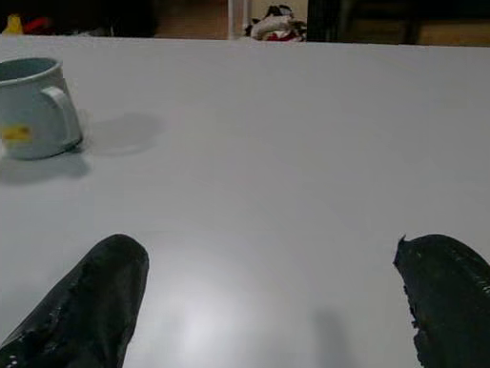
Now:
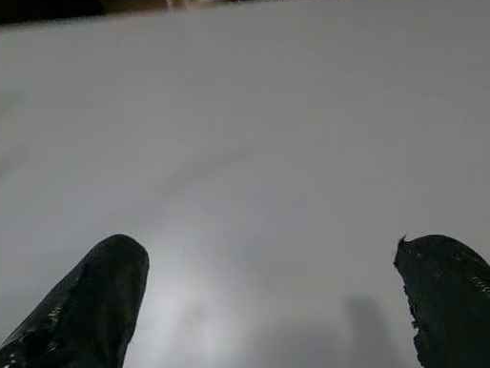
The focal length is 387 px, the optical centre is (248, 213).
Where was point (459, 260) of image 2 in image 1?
on the gripper
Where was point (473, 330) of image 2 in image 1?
on the gripper
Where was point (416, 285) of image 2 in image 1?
on the gripper
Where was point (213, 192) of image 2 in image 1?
hidden
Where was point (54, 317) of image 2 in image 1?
on the gripper
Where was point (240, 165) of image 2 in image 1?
hidden
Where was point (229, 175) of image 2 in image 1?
hidden
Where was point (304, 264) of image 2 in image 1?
out of view
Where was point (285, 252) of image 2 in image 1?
out of view
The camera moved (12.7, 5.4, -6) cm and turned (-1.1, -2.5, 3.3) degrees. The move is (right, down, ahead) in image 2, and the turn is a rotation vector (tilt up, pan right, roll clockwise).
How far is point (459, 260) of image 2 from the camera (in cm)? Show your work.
Same point in image 1: it moves with the camera, so can't triangulate
Estimated depth ≈ 7.9 cm
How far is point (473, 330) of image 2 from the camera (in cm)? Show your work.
Same point in image 1: it moves with the camera, so can't triangulate
Estimated depth ≈ 7.1 cm
